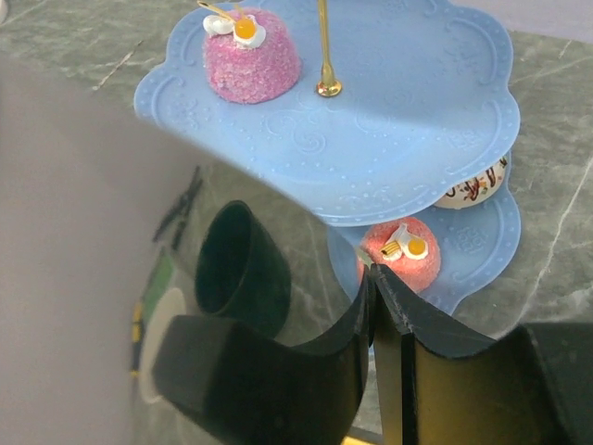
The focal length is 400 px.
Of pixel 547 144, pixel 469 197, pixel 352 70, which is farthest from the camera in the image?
pixel 547 144

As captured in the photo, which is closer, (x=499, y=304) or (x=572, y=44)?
(x=499, y=304)

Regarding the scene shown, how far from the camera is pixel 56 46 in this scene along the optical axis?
46.5 cm

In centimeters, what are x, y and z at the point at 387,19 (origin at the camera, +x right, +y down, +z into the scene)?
(5.7, -12.8, 24.6)

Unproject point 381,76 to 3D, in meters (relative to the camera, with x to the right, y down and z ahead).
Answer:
(0.050, -0.085, 0.230)

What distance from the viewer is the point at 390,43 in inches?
9.44

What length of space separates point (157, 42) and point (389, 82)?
1.047 feet

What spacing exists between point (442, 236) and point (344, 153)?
4.52 inches

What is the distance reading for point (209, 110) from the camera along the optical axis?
22.8 centimetres

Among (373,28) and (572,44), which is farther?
(572,44)

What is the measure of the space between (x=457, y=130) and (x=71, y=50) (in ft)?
1.446

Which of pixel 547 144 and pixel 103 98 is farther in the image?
pixel 103 98

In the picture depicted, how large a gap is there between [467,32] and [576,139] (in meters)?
0.164

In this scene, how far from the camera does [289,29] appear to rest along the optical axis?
252 mm

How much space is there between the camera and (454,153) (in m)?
0.189

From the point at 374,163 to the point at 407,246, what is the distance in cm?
7.0

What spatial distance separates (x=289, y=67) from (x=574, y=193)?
232 millimetres

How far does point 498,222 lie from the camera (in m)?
0.265

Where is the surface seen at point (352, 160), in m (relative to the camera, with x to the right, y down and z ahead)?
(0.029, -0.031, 0.201)

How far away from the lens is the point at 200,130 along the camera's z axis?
21.8 cm

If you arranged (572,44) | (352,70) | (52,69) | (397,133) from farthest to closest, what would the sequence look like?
(52,69) → (572,44) → (352,70) → (397,133)

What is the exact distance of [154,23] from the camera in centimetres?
46.4

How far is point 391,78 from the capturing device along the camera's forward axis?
0.228 m
